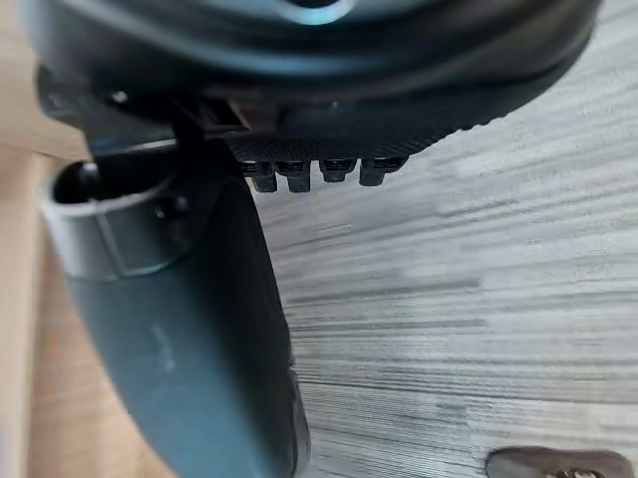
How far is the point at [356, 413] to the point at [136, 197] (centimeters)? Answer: about 72.5 cm
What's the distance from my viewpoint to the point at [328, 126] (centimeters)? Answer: about 6.4 cm
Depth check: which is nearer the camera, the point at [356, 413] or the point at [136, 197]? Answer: the point at [136, 197]
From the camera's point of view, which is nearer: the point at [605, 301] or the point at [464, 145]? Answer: the point at [605, 301]
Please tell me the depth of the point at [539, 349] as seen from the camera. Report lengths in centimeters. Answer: about 47.7 cm
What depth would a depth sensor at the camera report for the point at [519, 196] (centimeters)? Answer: about 51.4 cm
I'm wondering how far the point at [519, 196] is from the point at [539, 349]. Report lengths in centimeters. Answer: about 25.0 cm
